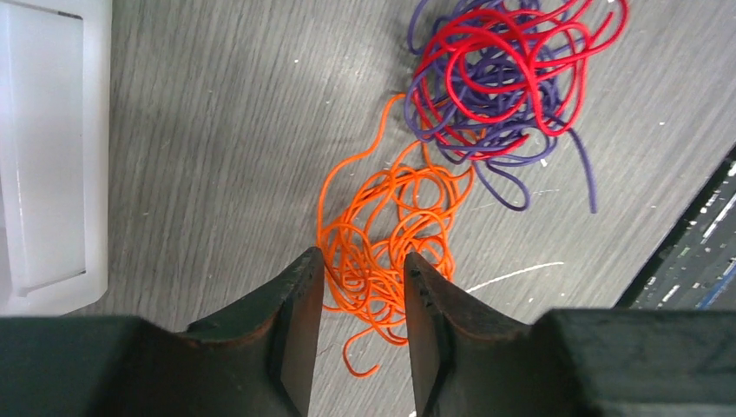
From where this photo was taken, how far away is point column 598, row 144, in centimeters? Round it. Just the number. 20
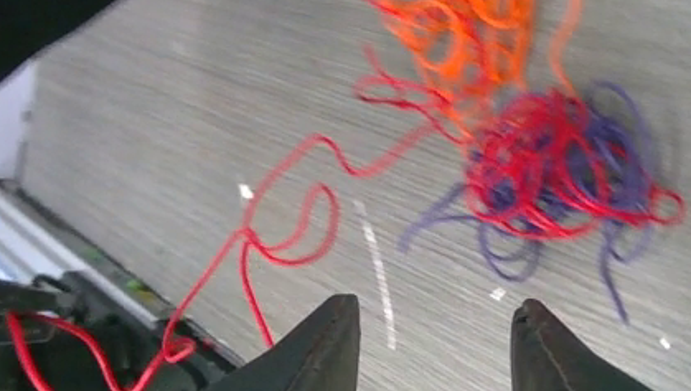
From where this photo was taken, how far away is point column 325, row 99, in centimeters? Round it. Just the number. 40
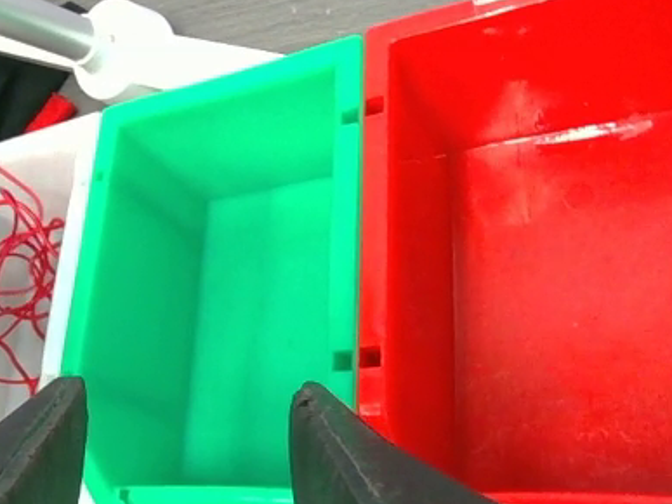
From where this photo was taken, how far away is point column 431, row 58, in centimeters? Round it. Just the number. 28
